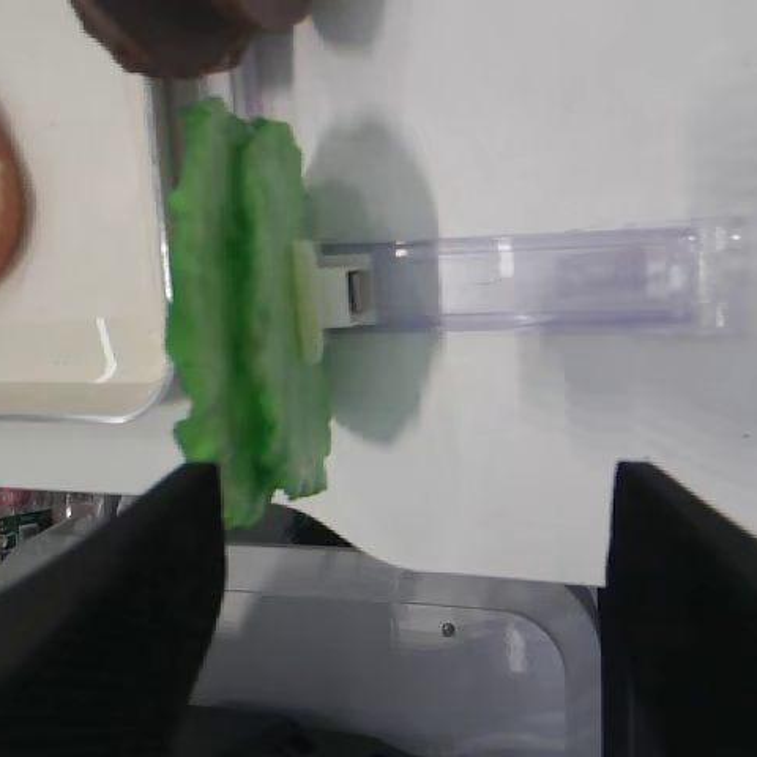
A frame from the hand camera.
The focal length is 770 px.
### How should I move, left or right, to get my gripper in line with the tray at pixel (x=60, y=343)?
Left

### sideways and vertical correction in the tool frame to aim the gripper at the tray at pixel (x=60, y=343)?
14.6 centimeters left; 4.5 centimeters down

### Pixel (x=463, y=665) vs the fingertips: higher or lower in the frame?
Lower

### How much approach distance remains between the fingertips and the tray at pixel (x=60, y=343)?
Approximately 19.6 centimeters

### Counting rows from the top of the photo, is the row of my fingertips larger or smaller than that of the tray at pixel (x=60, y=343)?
Larger

